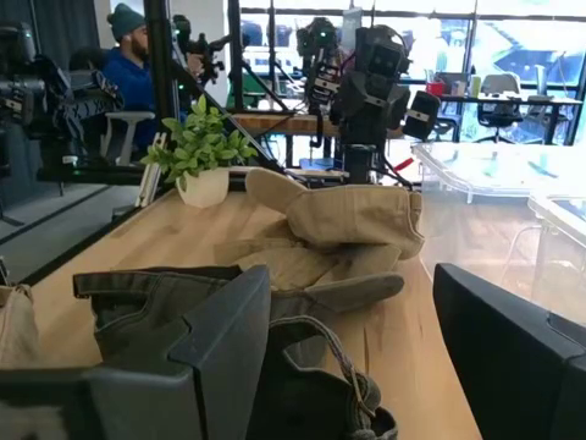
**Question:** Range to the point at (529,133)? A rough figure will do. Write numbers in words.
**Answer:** Three hundred sixty-seven centimetres.

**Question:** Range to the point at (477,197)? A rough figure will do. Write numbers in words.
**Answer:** Thirty-four centimetres.

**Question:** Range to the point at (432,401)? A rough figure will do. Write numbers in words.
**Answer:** Twenty-nine centimetres.

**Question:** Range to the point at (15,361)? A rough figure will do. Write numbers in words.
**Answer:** Twenty-eight centimetres.

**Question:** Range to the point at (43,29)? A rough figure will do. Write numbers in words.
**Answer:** Two hundred eighty-one centimetres.

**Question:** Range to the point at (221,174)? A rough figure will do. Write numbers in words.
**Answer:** Sixty-nine centimetres.

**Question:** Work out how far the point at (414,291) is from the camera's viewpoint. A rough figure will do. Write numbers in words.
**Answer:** Forty-four centimetres.

